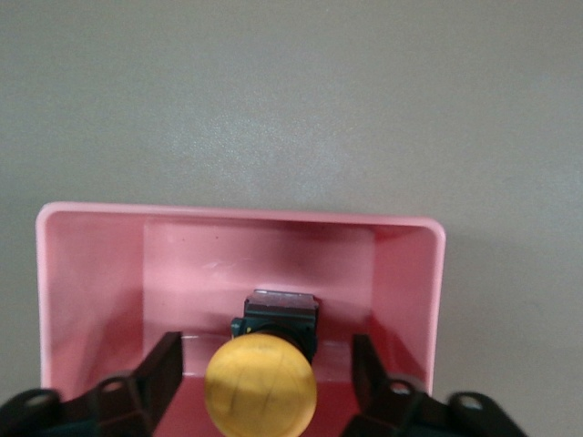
How far would the fingers have to move in a straight line to touch the yellow button seen at <261, 388>? Tell me briefly.
About 0.049 m from the yellow button seen at <261, 388>.
